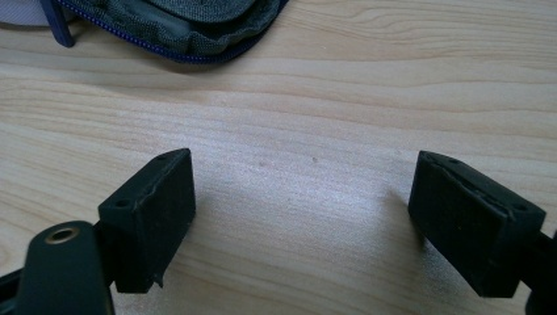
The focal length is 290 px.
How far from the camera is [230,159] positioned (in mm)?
111

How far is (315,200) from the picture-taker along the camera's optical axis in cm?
10.4

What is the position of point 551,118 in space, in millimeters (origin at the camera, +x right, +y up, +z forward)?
(115, 16, 120)

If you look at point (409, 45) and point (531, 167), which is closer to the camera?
point (531, 167)

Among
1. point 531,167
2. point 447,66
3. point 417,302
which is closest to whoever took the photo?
point 417,302

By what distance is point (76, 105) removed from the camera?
0.12 meters

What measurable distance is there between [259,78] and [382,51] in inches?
2.43

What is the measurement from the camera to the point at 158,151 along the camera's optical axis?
113mm

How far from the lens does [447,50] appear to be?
0.454 ft

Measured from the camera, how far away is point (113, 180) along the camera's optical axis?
0.11 m

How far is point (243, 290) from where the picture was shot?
3.53 inches

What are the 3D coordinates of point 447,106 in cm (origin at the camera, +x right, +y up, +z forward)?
(7.3, 2.2, 12.3)

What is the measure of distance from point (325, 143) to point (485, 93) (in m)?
0.08

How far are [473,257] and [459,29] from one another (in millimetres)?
129

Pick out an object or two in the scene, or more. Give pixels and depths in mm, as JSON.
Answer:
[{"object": "blue zip", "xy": [151, 47], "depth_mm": 114}]

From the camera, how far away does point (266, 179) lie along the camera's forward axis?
107 millimetres

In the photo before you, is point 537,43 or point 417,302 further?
point 537,43

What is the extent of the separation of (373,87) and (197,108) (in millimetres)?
78
